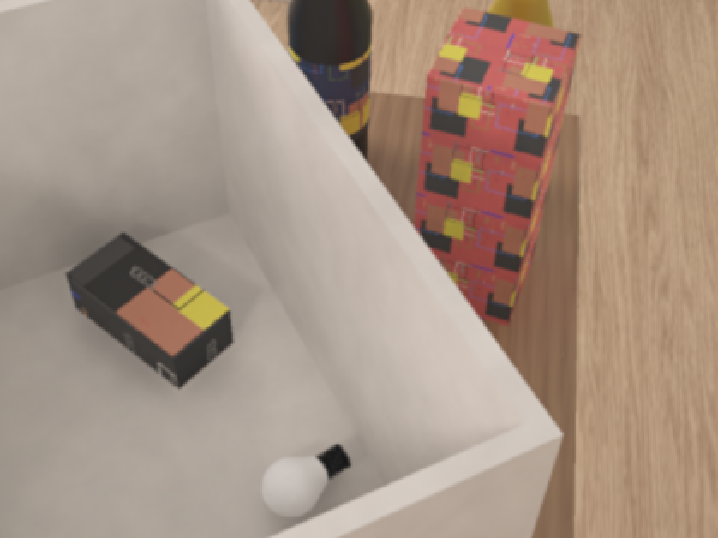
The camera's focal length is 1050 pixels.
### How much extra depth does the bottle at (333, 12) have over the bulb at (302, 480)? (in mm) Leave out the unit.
96

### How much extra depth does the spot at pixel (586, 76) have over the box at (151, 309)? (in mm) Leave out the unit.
1296

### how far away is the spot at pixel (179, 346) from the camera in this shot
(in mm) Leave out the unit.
659

